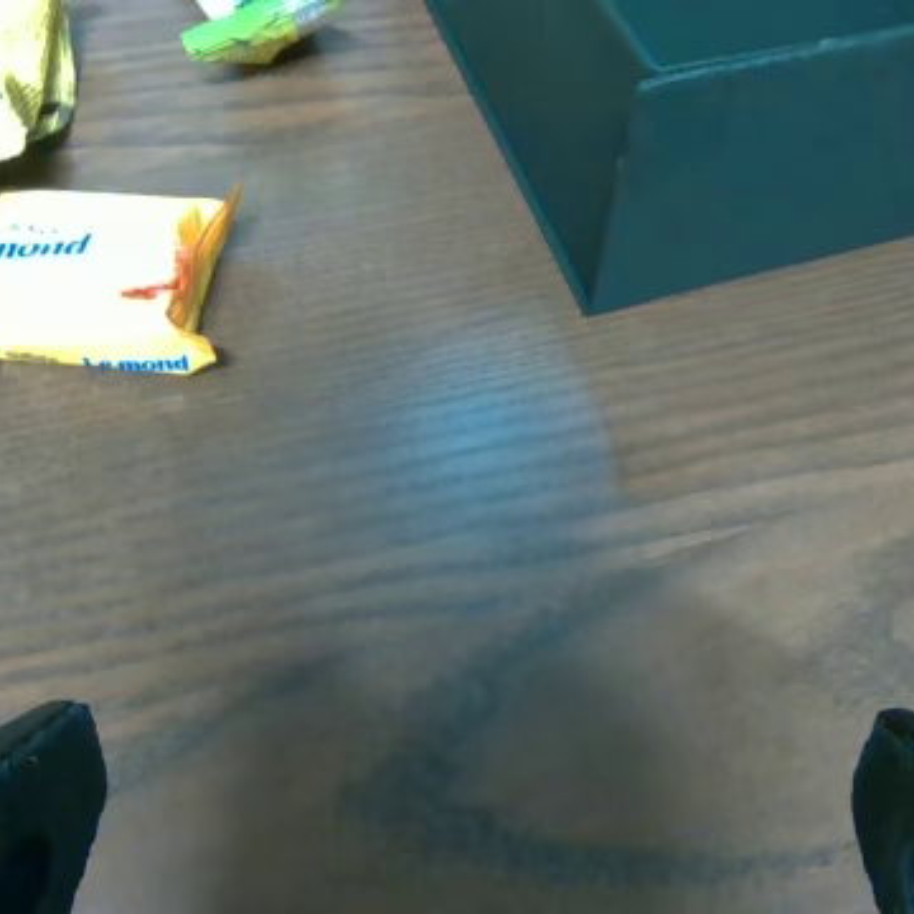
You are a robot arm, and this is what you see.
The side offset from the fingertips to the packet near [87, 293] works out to 10.0 centimeters left.
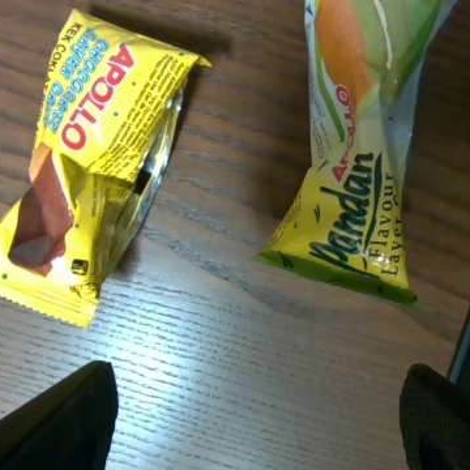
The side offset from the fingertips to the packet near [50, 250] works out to 7.1 centimeters left.
